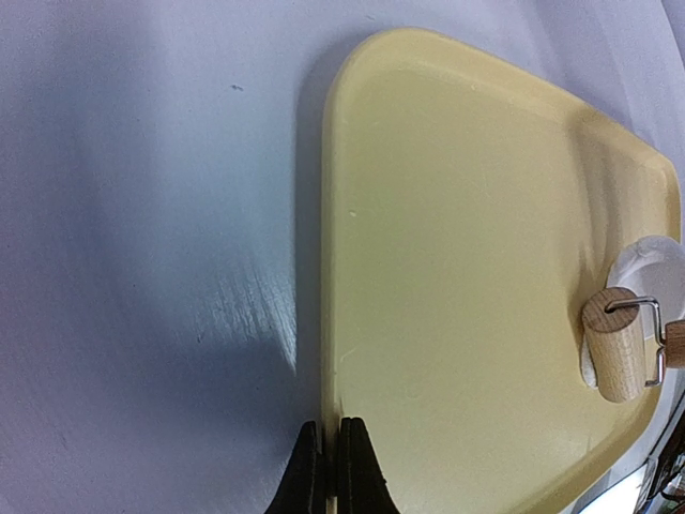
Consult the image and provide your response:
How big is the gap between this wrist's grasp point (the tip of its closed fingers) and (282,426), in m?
0.016

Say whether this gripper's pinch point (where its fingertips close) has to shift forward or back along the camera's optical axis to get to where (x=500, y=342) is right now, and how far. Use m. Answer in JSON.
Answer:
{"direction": "forward", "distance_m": 0.034}

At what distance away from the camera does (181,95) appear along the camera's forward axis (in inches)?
3.30

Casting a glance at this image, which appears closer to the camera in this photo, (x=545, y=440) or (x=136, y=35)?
(x=136, y=35)

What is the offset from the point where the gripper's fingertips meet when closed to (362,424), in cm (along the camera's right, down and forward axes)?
(0.7, -0.7, -0.8)

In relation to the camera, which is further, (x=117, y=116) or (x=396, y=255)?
(x=396, y=255)

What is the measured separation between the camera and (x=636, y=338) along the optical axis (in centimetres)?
12.7

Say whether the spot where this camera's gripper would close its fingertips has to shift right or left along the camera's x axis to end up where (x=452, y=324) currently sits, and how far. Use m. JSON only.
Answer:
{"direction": "right", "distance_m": 0.040}

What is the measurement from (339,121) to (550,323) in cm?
12.5

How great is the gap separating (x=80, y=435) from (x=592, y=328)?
204 mm

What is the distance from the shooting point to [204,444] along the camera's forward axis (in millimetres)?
89

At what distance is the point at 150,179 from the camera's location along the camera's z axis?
8.2cm

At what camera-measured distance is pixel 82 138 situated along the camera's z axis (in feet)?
0.245

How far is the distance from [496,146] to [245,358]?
0.113m

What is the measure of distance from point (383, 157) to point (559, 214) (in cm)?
9.4

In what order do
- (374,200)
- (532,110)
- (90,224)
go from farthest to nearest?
(532,110) → (374,200) → (90,224)

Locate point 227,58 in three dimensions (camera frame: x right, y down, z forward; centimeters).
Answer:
(-2.9, -5.3, 8.8)

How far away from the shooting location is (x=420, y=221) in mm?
111

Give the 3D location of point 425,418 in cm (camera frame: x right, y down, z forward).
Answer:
(3.2, 5.8, 11.4)

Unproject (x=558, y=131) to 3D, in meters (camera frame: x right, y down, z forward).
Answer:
(0.104, -0.055, 0.141)

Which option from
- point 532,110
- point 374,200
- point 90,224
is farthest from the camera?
point 532,110

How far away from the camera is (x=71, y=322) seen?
0.075 meters

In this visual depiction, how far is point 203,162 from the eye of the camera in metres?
0.087

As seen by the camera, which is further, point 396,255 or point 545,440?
point 545,440

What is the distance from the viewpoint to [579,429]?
163mm

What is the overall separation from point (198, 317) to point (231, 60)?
6.9 centimetres

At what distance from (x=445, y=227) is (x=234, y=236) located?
2.62 inches
